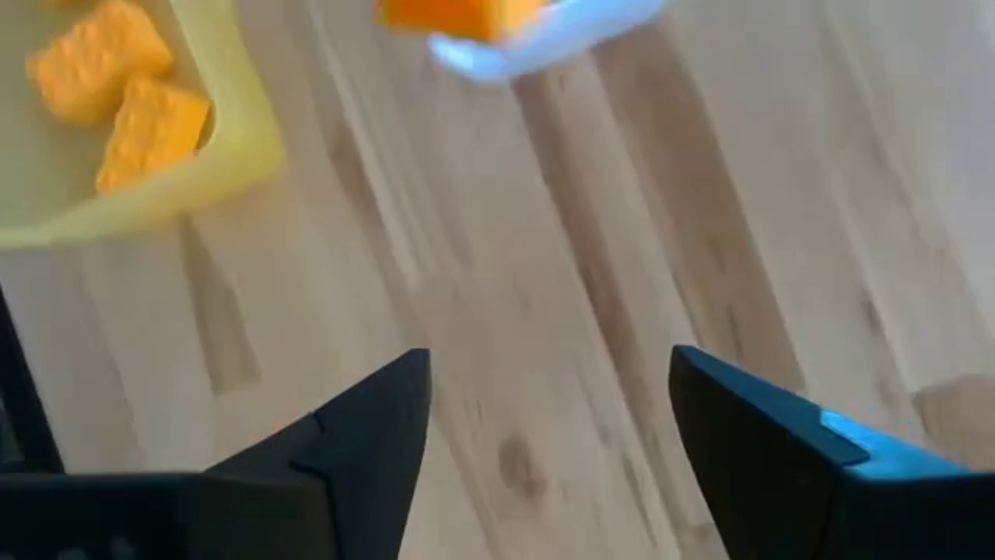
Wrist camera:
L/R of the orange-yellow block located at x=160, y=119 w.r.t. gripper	left
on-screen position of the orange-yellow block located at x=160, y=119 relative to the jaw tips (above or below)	above
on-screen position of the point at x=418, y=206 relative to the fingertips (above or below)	above
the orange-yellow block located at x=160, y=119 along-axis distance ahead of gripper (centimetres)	16.6
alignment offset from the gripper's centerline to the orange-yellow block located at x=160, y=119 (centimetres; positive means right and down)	(-18.4, -4.4)
